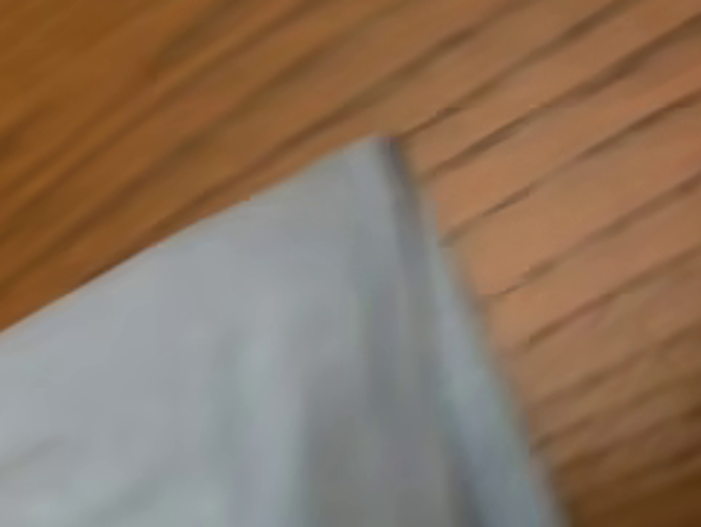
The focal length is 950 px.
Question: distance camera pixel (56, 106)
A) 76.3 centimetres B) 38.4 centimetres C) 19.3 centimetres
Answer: C)

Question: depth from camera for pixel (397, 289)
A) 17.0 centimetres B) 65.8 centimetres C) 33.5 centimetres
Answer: A)

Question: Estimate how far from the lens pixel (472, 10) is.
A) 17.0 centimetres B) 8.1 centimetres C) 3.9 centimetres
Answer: A)

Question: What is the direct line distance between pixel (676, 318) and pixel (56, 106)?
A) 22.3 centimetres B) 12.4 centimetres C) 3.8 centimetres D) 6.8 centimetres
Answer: B)

